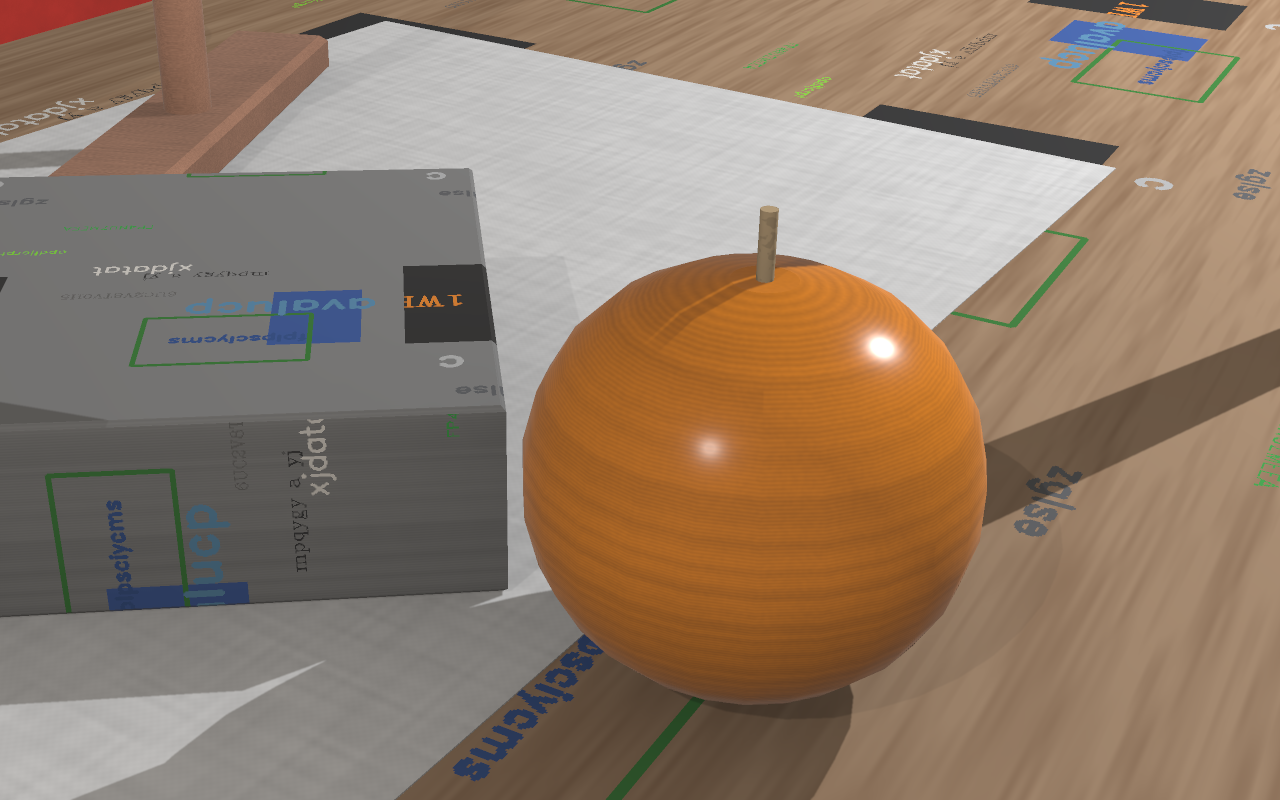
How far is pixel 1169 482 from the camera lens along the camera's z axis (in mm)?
306

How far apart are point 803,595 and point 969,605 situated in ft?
0.215

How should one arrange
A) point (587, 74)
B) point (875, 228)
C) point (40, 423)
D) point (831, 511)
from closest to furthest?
point (831, 511), point (40, 423), point (875, 228), point (587, 74)

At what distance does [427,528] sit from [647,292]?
0.057 metres

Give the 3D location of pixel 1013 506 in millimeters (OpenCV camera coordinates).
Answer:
(66, 19, 297)

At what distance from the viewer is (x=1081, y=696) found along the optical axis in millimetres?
248

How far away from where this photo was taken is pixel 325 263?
0.984 feet

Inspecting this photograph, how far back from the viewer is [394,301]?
0.286m

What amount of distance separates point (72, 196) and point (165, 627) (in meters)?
0.109

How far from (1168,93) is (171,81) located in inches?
11.95

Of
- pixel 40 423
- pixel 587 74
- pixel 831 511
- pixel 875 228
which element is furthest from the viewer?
pixel 587 74

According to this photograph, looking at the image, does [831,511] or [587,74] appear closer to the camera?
[831,511]

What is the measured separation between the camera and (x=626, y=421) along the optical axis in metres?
0.215

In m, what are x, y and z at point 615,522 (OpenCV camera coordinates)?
(-0.003, 0.016, 0.215)

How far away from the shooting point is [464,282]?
294mm

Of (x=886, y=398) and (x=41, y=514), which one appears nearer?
(x=886, y=398)

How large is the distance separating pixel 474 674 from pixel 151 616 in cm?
5.3

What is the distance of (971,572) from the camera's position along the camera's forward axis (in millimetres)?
277

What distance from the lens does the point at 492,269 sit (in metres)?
0.386

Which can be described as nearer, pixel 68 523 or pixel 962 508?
pixel 962 508

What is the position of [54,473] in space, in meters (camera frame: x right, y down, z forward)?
(-0.087, 0.011, 0.247)

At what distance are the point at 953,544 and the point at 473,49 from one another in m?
0.367

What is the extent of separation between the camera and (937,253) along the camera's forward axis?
0.402 metres
